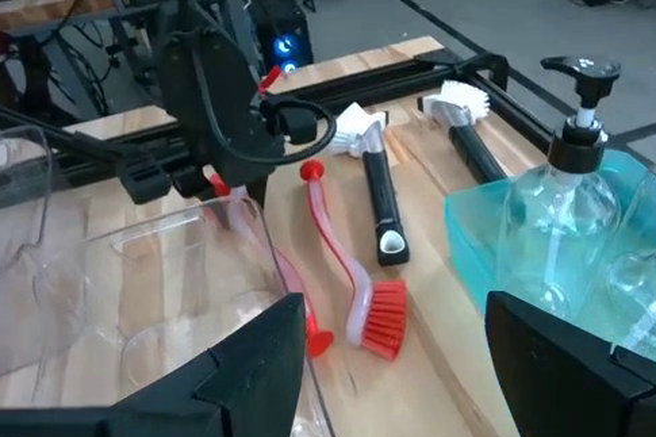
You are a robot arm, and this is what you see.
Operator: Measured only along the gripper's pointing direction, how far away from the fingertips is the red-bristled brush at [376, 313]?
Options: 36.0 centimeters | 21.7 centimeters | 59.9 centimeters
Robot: 21.7 centimeters
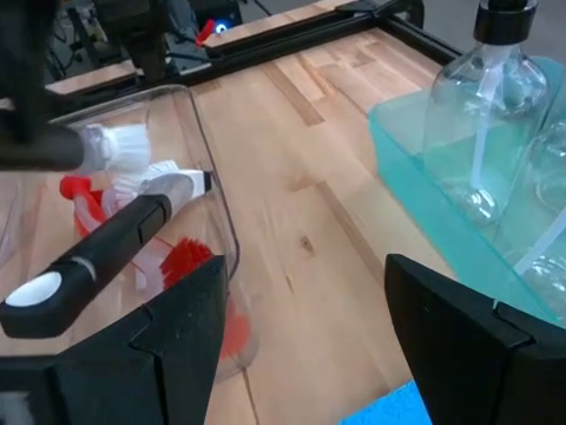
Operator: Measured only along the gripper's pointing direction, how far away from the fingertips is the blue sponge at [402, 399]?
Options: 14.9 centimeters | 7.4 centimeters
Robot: 7.4 centimeters
